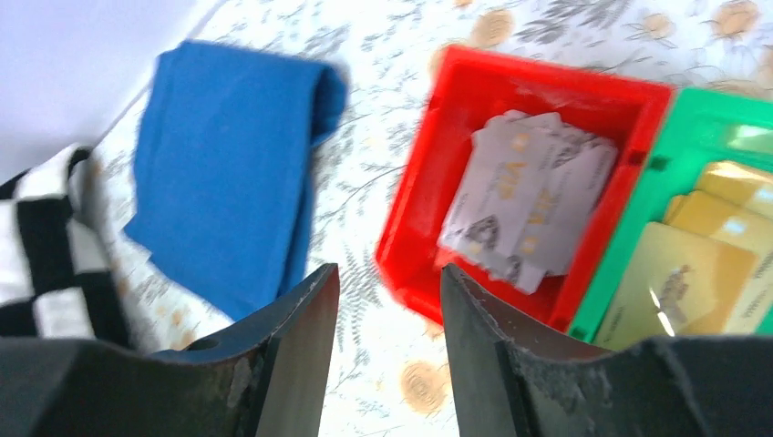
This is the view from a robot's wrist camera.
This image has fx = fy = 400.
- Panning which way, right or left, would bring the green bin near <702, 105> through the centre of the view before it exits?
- right
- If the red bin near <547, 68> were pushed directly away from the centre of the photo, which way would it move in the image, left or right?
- right
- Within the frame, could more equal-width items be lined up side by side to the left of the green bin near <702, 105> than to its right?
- yes
